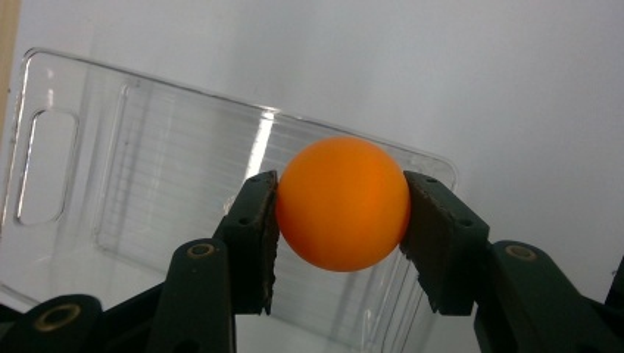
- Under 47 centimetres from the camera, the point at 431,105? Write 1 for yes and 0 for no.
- 1
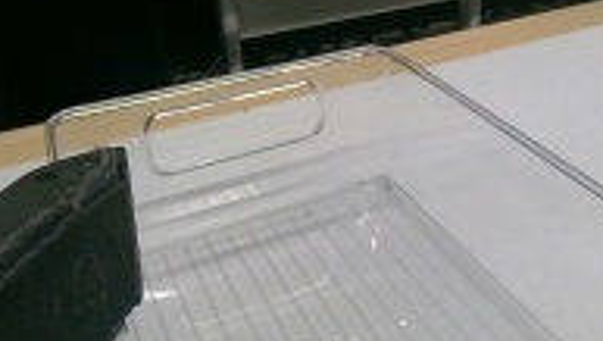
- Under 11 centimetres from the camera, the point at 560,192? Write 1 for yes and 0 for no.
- 0
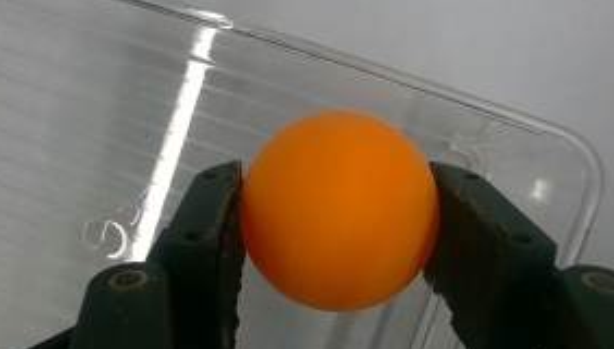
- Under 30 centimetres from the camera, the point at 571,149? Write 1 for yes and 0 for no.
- 1
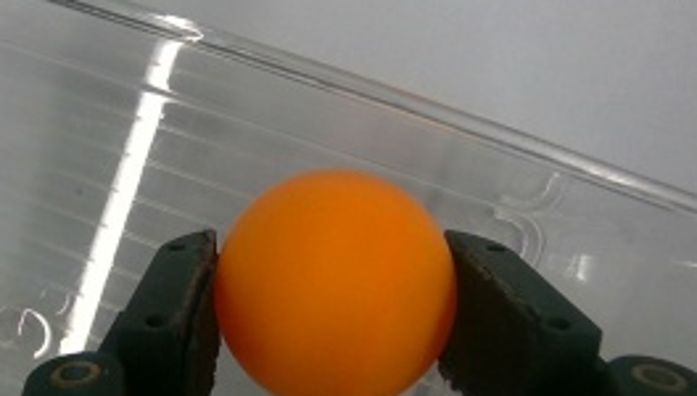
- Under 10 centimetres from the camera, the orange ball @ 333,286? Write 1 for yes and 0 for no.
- 1
